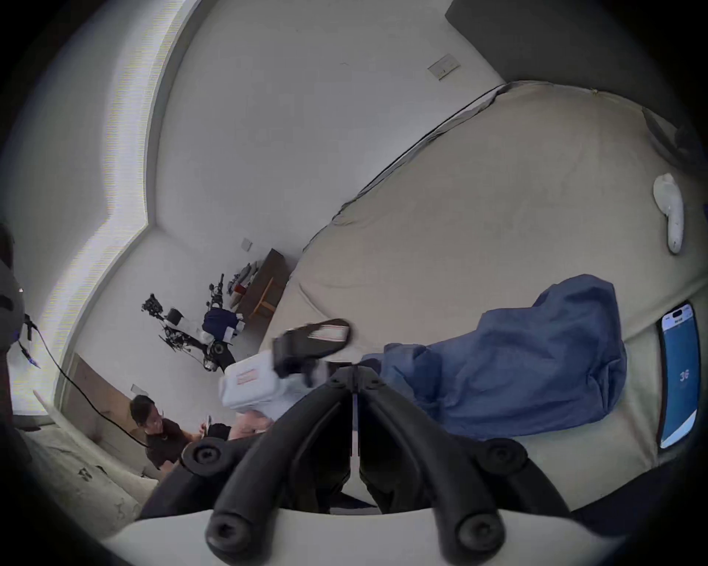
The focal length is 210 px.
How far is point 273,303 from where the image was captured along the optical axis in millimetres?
1730

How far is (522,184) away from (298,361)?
49.6 centimetres

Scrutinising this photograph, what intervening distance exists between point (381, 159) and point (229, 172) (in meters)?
1.204

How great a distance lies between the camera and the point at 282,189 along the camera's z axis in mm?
1450

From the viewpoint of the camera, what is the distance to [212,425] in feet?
2.693

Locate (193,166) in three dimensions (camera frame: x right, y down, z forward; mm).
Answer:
(-1425, -1035, 1306)

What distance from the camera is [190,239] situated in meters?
2.036

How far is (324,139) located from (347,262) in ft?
2.962

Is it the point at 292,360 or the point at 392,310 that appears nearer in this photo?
the point at 292,360

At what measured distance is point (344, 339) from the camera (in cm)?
17.7

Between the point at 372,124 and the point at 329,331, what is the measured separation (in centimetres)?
129.4

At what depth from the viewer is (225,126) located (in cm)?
105.6

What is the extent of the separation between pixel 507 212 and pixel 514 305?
0.198m

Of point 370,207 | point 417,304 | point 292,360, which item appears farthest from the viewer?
point 370,207

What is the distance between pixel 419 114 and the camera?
2.990ft

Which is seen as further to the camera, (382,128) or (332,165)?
(332,165)

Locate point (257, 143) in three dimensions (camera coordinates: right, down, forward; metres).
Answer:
(-0.681, -0.992, 1.167)

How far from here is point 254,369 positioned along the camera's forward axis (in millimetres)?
209

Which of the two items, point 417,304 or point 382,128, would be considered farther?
point 382,128

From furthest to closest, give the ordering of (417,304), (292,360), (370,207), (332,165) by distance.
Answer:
1. (332,165)
2. (370,207)
3. (417,304)
4. (292,360)

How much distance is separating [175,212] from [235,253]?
92.2cm

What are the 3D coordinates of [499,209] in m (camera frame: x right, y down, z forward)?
(0.290, -0.148, 0.335)

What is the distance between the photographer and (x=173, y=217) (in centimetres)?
179.5
